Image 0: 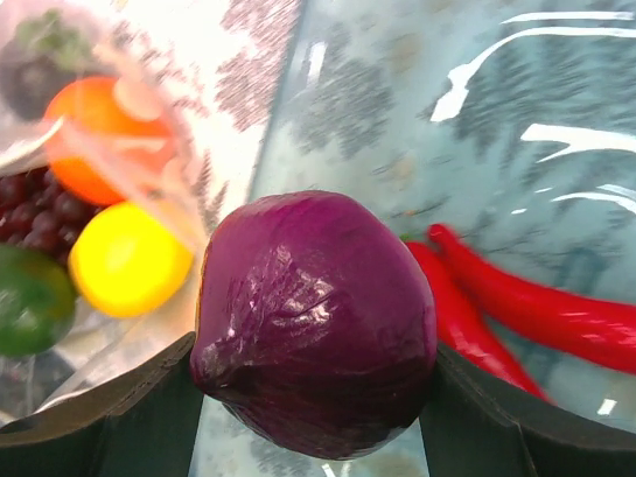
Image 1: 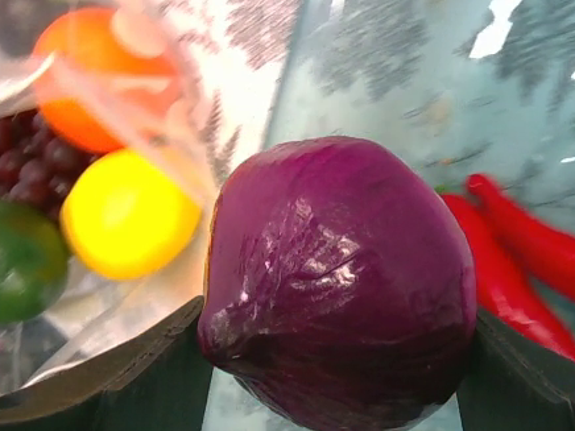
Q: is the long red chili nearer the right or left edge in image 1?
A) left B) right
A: B) right
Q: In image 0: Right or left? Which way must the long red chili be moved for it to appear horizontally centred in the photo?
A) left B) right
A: A) left
